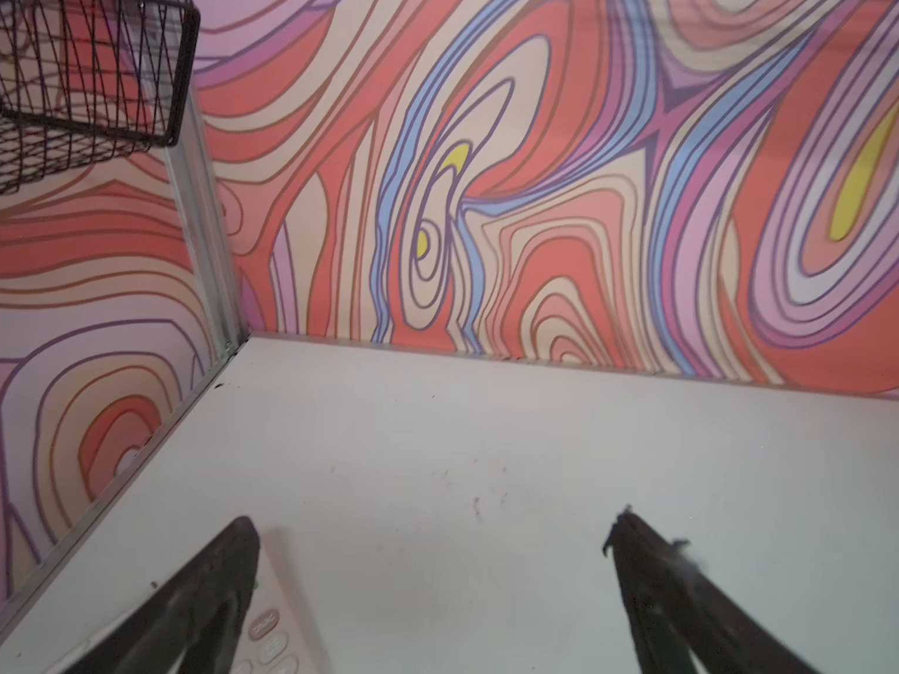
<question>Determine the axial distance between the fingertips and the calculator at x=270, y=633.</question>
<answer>69 mm.</answer>
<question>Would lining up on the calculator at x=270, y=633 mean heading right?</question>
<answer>No.</answer>
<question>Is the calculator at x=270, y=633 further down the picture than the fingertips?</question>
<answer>Yes.</answer>
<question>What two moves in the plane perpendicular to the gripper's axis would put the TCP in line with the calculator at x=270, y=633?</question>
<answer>Left: 99 mm; down: 180 mm.</answer>
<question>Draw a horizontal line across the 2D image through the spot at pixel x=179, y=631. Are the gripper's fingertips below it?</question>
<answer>No.</answer>
